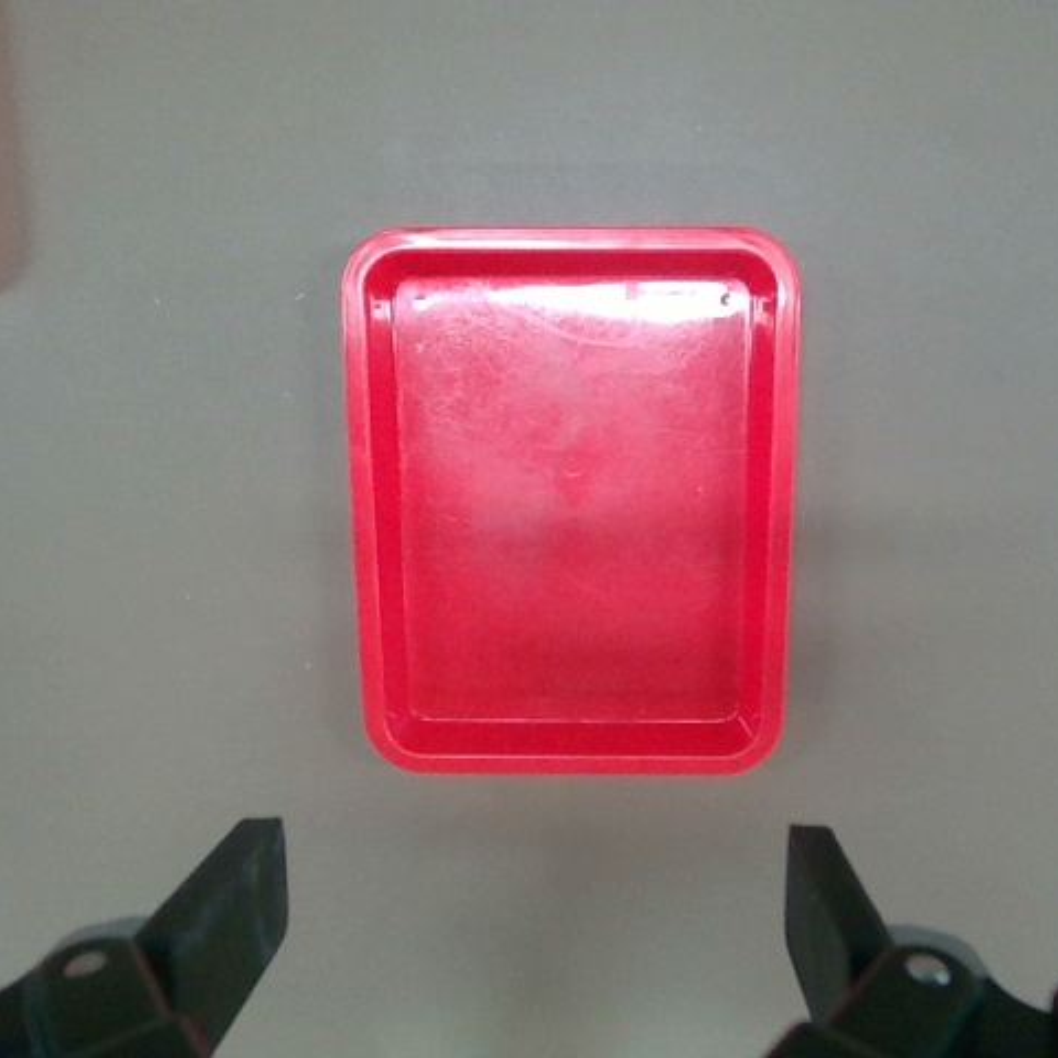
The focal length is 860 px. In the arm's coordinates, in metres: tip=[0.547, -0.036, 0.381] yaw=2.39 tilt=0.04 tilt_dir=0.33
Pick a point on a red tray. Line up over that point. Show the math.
Red tray: pixel (569, 508)
Going straight down, the gripper lands at: (589, 534)
Offset right in the image ≈ -0.011 m
Offset up in the image ≈ 0.017 m
Image right, in the arm's axes = (cos(yaw), sin(yaw)) = (cos(2.39), sin(2.39)) = (-0.731, 0.683)
Image up, in the arm's axes = (-sin(yaw), cos(yaw)) = (-0.683, -0.731)
Move = offset right · image right + offset up · image up = -0.011 · (-0.731, 0.683) + 0.017 · (-0.683, -0.731) = (-0.004, -0.020) m
New position = tip + move = (0.547, -0.036) + (-0.004, -0.020) = (0.543, -0.056) m
Distance to move = √((-0.004)² + (-0.020)²) = 0.02040 m
Already lined up (within 0.02 m)? 0.02040 ≥ 0.02, so no
